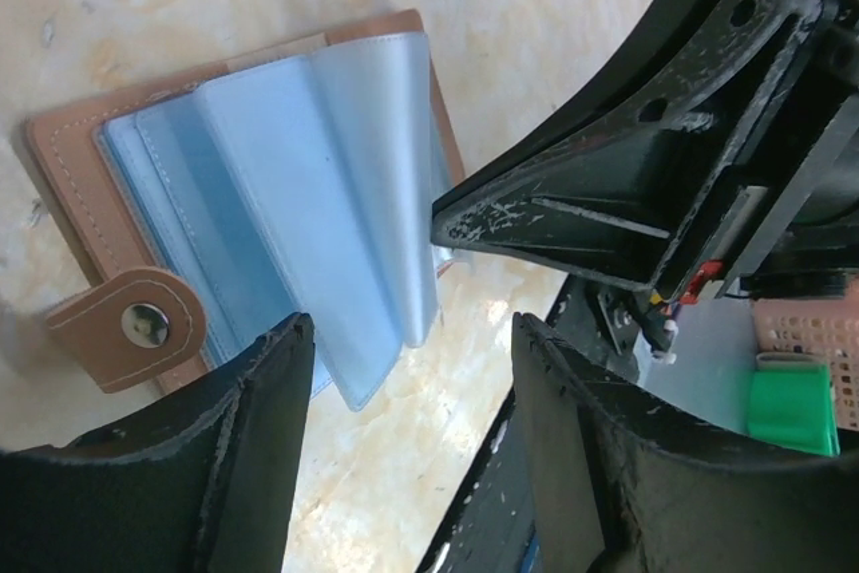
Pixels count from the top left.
**Question:** Where does the wallet sit laterally compared with the fingertips (inches)?
**Answer:** 1.7 inches to the left

**Question:** Forward gap along the tool axis between gripper tips and the wallet (inches)?
**Answer:** about 1.2 inches

